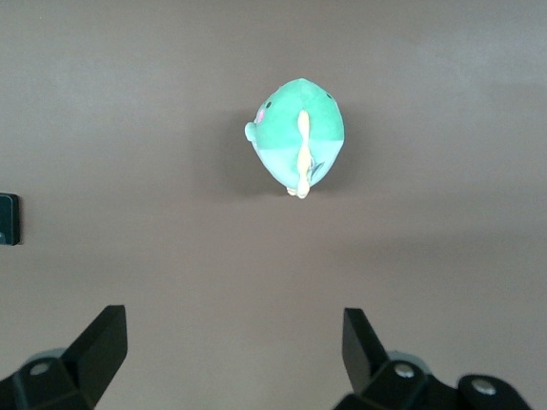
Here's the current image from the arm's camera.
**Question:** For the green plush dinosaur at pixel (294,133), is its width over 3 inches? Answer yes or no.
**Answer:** Yes.

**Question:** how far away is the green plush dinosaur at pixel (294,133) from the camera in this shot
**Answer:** 15.6 inches.

